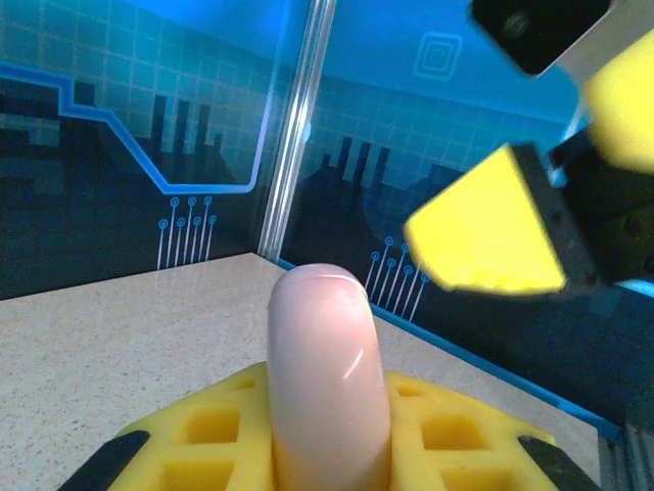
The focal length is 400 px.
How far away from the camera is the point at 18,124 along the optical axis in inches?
18.52

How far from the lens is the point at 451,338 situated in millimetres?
739

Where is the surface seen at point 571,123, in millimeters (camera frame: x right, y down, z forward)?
(371, -184, 598)

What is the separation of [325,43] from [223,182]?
35.2cm

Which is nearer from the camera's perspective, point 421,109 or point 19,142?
point 19,142

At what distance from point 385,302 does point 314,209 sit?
25.3 centimetres

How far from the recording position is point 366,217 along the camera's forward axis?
2.650 ft

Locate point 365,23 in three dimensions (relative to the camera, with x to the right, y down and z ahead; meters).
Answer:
(0.074, -0.426, 0.759)

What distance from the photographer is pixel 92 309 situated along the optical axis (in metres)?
0.55

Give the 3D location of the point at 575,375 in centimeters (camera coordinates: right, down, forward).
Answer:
(40.0, 21.0, 63.3)

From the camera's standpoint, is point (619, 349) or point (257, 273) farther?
point (257, 273)

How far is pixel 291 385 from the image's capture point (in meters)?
0.06

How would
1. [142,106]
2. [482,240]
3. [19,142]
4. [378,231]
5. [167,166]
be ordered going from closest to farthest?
[482,240]
[19,142]
[142,106]
[167,166]
[378,231]

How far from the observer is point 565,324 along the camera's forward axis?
633 mm

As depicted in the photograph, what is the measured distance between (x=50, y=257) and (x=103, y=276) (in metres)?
0.09

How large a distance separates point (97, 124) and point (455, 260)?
571mm

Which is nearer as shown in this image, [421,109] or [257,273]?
[421,109]

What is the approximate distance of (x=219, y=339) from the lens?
557 mm

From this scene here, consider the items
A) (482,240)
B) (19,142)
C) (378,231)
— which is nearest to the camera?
(482,240)

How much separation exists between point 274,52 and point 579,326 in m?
0.72

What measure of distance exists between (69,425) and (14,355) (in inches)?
5.12

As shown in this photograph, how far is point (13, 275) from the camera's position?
521 mm

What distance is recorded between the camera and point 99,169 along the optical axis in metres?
0.57
